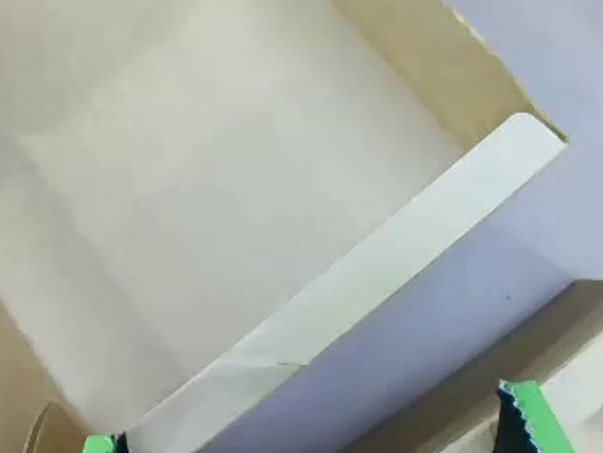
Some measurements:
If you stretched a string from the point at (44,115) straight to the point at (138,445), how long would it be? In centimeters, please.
16.3 cm.

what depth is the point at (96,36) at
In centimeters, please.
25.7 cm.

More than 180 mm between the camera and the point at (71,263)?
Yep.

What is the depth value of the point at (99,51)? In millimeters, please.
256 mm.

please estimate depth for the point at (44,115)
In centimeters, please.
25.6 cm.

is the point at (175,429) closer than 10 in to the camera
Yep.

